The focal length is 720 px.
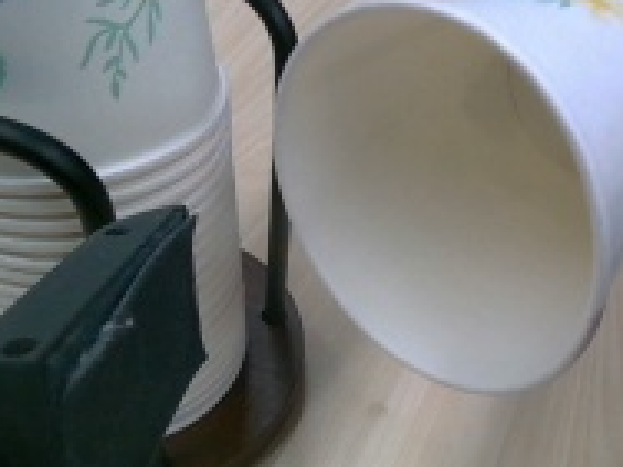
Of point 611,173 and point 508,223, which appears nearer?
point 611,173

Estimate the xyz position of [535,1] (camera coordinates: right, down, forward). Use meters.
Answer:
(0.039, -0.041, 0.121)

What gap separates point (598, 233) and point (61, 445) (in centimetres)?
7.4

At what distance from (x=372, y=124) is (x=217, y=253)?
6.1 cm

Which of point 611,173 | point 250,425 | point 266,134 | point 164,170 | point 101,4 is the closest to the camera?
point 611,173

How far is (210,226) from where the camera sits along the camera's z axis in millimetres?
184

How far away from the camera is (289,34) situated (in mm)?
180

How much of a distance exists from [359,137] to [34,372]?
99mm

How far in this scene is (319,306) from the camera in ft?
0.906

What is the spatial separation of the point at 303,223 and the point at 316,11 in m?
0.333

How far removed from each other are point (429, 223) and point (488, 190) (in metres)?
0.019

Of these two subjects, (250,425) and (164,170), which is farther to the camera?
(250,425)

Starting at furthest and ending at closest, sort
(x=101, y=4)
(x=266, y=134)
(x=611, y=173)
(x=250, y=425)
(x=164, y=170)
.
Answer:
1. (x=266, y=134)
2. (x=250, y=425)
3. (x=164, y=170)
4. (x=101, y=4)
5. (x=611, y=173)

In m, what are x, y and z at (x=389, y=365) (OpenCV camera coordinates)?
(0.028, 0.047, 0.257)

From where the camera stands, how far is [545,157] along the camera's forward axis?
0.580ft

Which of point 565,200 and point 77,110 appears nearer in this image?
point 77,110

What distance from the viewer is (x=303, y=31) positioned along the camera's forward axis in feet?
1.418

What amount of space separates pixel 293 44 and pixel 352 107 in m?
0.043

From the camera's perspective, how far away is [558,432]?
0.790ft

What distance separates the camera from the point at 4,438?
68mm

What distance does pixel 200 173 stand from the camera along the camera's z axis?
0.558 ft

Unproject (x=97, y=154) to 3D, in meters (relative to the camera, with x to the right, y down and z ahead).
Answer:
(-0.042, -0.016, 0.149)

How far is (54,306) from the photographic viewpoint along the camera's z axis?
0.074 m
